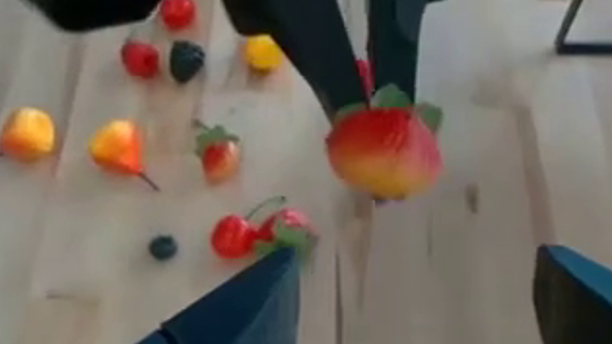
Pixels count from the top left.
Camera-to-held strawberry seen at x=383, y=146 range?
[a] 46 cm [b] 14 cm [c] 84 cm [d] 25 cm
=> [b]
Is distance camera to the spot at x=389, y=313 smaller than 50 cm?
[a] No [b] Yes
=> [b]
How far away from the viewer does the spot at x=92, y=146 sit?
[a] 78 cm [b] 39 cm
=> [b]
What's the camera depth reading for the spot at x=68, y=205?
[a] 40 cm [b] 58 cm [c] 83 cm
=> [a]
